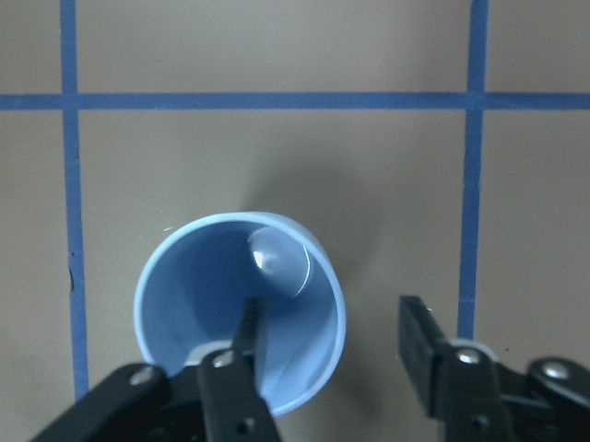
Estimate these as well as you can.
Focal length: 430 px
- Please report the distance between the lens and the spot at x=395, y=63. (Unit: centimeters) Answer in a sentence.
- The spot at x=395, y=63 has a depth from the camera of 24cm.
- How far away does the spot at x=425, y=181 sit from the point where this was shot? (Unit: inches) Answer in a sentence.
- In this image, the depth of the spot at x=425, y=181 is roughly 10in.
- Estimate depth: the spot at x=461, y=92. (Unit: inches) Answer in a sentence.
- The camera sees the spot at x=461, y=92 at a depth of 10in.
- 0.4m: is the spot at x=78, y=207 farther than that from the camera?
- Nope.
